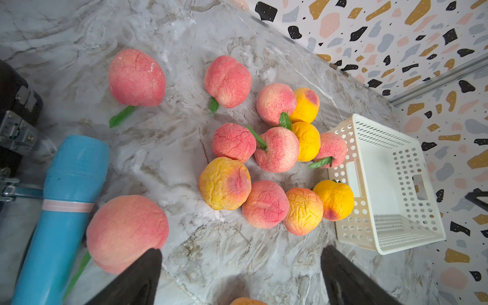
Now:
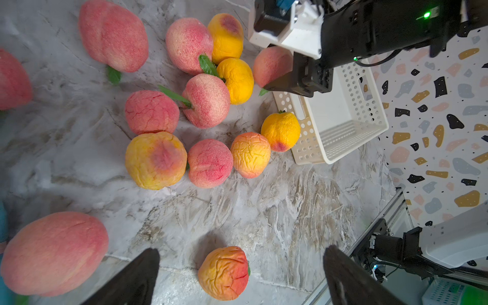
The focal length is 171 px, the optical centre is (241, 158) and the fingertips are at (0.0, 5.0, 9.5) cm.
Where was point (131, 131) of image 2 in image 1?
[210, 151]
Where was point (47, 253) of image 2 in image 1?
[130, 227]
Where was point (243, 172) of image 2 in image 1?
[291, 225]
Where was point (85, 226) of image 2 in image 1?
[159, 217]
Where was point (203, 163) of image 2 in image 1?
[264, 201]
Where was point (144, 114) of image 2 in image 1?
[232, 141]
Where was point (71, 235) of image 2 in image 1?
[149, 220]
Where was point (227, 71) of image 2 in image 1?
[300, 131]
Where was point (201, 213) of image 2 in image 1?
[239, 250]
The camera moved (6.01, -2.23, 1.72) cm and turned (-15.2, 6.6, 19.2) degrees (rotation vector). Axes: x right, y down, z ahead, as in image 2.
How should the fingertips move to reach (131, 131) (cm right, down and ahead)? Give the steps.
In image 1: (210, 151)
Lens distortion: small
With the camera's turn undone = (210, 151) rotated by (15.2, -6.6, -19.2) degrees = (179, 119)
Disparity in x = 179 - 131 = 48 px
Pixels from centre = 179 - 241 = -62 px
Depth = (focal length · move right - pixels from centre · move ahead) / disparity = (171 · 6.01 - (-62) · 1.72) / 48 = (1027.71 - (-106.64)) / 48 = 1134.35 / 48 = 23.6 cm
Right of the camera ≈ -15.2 cm
Down from the camera ≈ -3.5 cm
From the fingertips = (right, down, depth) - fingertips = (-15.2, -3.5, 23.6) - (0.0, 5.0, 9.5) = (-15.2, -8.5, 14.1) cm
Between the fingers? no
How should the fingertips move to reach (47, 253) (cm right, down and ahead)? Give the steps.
In image 1: (130, 227)
Lens distortion: small
With the camera's turn undone = (130, 227) rotated by (15.2, -6.6, -19.2) degrees = (134, 216)
Disparity in x = 134 - 47 = 87 px
Pixels from centre = 134 - 241 = -107 px
Depth = (focal length · move right - pixels from centre · move ahead) / disparity = (171 · 6.01 - (-107) · 1.72) / 87 = (1027.71 - (-184.04)) / 87 = 1211.75 / 87 = 13.9 cm
Right of the camera ≈ -15.8 cm
Down from the camera ≈ 7.2 cm
From the fingertips = (right, down, depth) - fingertips = (-15.8, 7.2, 13.9) - (0.0, 5.0, 9.5) = (-15.8, 2.2, 4.4) cm
Between the fingers? no
